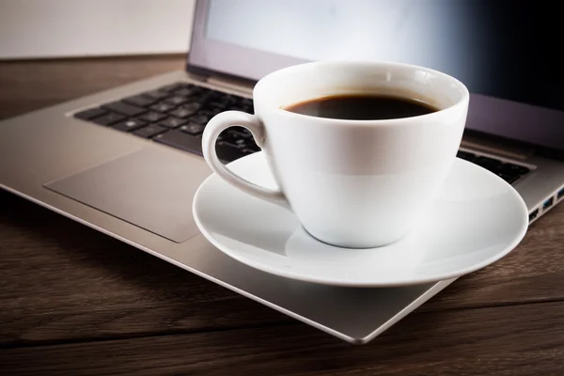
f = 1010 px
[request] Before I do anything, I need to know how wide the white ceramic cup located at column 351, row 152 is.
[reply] 0.105 meters
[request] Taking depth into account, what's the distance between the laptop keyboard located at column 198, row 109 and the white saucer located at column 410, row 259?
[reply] 0.236 meters
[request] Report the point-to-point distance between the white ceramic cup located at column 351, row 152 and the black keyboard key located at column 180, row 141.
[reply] 0.173 meters
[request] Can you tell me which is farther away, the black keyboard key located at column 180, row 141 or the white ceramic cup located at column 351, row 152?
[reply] the black keyboard key
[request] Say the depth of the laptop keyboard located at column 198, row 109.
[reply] 0.606 meters
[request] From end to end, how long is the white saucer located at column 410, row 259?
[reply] 0.136 meters
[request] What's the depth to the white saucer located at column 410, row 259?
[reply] 0.408 meters
